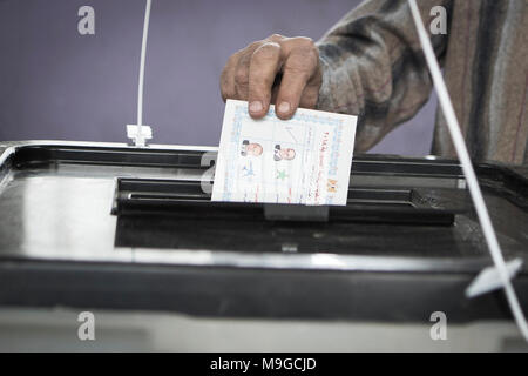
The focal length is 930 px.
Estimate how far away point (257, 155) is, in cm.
84.6
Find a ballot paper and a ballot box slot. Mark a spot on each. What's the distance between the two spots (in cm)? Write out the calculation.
Ballot paper: pixel (284, 158), depth ~ 84.4 cm
Ballot box slot: pixel (208, 210), depth ~ 77.5 cm
Gap in the image plane ~ 8.0 cm
Depth gap = 84.4 - 77.5 = 6.9 cm
Distance = sqrt(gap in the image plane**2 + depth gap**2) = sqrt(8.0**2 + 6.9**2) = 10.6 cm
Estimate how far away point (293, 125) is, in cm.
84.9
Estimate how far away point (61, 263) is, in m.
0.65
